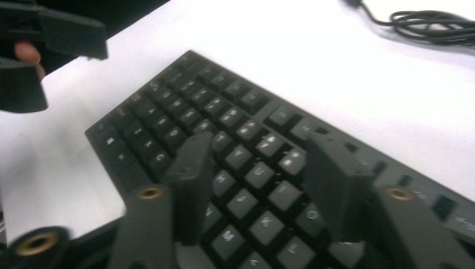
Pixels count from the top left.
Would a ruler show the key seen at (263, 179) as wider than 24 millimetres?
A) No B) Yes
A
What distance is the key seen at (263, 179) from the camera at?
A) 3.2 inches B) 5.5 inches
B
